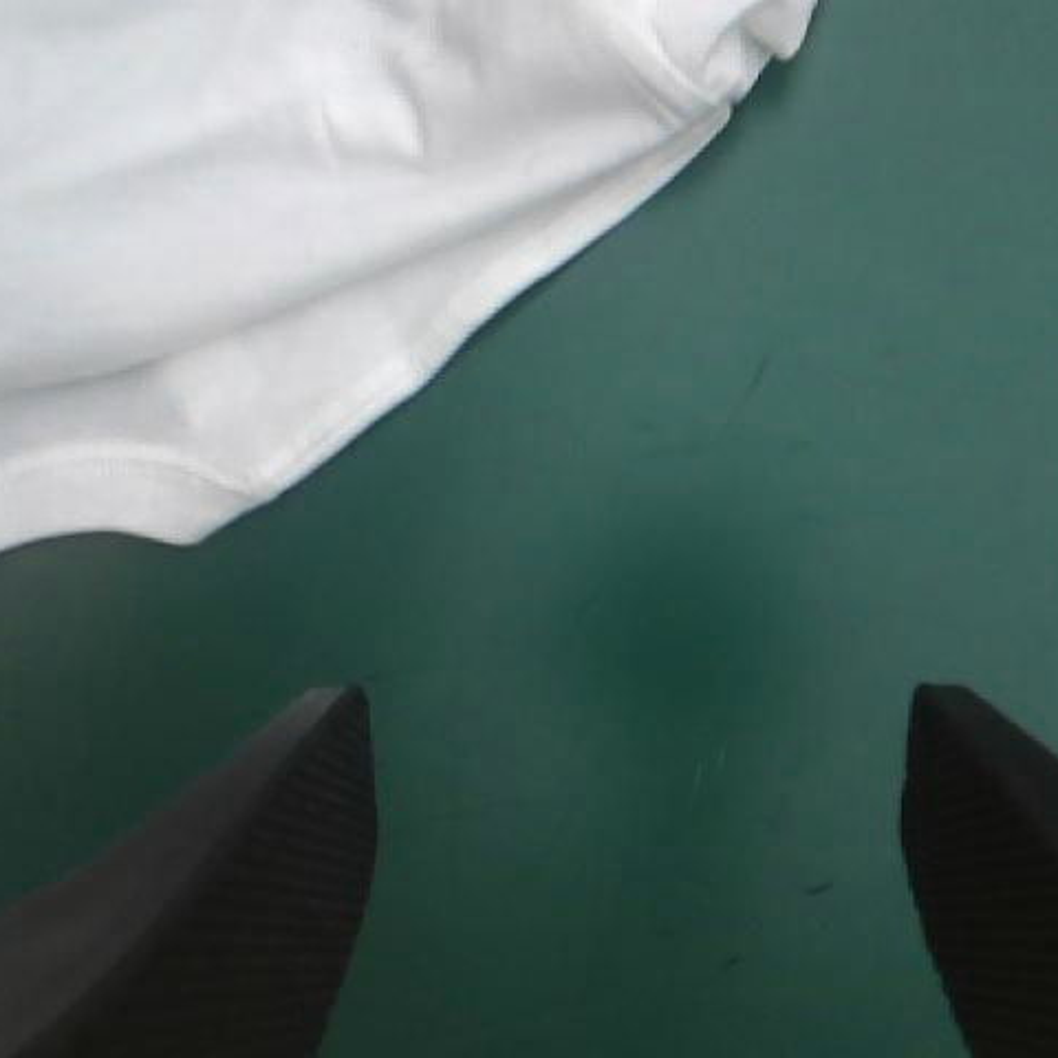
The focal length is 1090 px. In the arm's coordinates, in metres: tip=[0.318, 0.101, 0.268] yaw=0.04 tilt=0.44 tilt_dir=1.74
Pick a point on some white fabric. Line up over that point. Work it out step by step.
White fabric: pixel (217, 225)
Going straight down, the gripper lands at: (660, 636)
Offset right in the image ≈ -0.125 m
Offset up in the image ≈ 0.112 m
Image right, in the arm's axes = (cos(yaw), sin(yaw)) = (cos(0.04), sin(0.04)) = (0.999, 0.040)
Image up, in the arm's axes = (-sin(yaw), cos(yaw)) = (-0.040, 0.999)
Move = offset right × image right + offset up × image up = -0.125 × (0.999, 0.040) + 0.112 × (-0.040, 0.999) = (-0.129, 0.107) m
New position = tip + move = (0.318, 0.101) + (-0.129, 0.107) = (0.189, 0.208) m
Length of the move = √((-0.129)² + 0.107²) = 0.168 m
Lined up before moving (within 0.02 m)? 0.168 ≥ 0.02, so no
